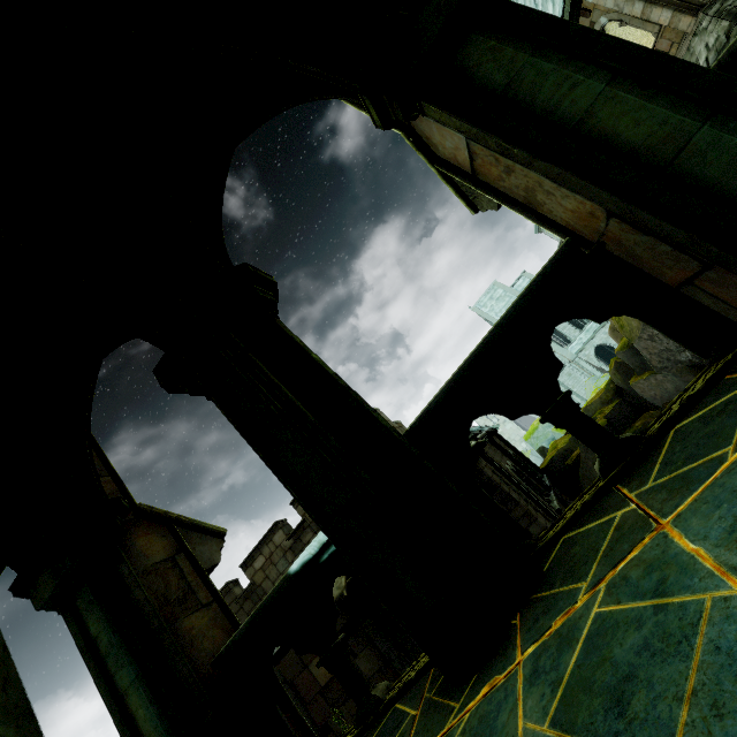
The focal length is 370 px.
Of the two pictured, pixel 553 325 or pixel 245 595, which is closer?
pixel 553 325

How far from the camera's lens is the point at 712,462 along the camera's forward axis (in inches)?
67.5

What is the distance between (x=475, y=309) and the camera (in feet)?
183

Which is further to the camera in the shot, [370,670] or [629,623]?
[370,670]

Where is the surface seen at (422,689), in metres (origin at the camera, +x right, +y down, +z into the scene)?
(0.38, 2.28, 2.62)

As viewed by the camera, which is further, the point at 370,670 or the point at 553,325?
the point at 370,670

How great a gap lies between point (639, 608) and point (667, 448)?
4.03ft

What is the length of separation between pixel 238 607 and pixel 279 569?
8.62ft

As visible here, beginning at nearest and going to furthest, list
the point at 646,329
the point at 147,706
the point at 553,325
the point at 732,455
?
1. the point at 732,455
2. the point at 553,325
3. the point at 147,706
4. the point at 646,329

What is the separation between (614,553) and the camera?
1.82 metres

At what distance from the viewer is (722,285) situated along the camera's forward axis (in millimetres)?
2432

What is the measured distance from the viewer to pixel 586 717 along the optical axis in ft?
3.97

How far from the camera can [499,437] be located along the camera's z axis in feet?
64.1

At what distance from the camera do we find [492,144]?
9.02 ft

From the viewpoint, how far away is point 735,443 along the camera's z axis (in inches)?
65.7

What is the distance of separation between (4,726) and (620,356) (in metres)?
19.0

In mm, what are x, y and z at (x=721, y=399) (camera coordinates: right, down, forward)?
(2032, 176, 2121)

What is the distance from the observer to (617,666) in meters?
1.26

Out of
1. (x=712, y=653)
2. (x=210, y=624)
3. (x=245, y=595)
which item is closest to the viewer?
(x=712, y=653)

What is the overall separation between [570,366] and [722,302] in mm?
52068

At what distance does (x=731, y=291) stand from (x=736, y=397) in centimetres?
90

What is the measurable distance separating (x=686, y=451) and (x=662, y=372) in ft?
50.5

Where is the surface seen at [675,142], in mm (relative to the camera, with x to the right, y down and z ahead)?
(1841, -1358, 2211)
